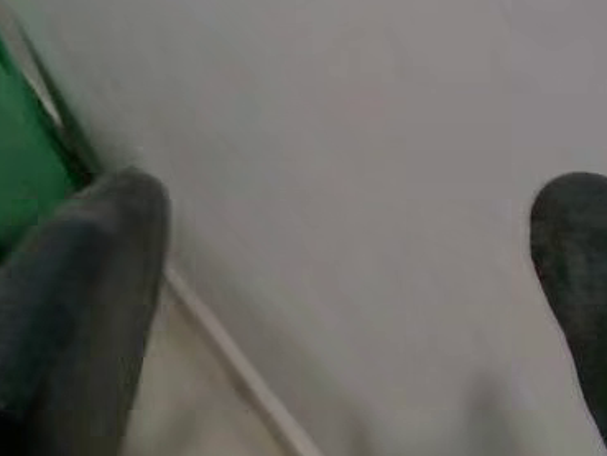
Ranking the surface at [249, 84] and the surface at [522, 93] by distance from the camera, which comes out farther? -> The surface at [249, 84].
Of the two, the surface at [436, 305] and the surface at [538, 71], which one is farther back? -> The surface at [436, 305].
Tell me if the surface at [175, 366] is beyond 50 centimeters from the camera. -> Yes.
Checking: how far is the surface at [61, 293] from my camera right now? Roughly is fine. -> Roughly 7 centimeters.
If I'm looking through this camera, how far away is the surface at [20, 12]? Roughly is fine. -> Roughly 95 centimeters.
Now find how far the surface at [436, 305] is from the surface at [175, 366]. Roughly is fine. -> Roughly 76 centimeters.
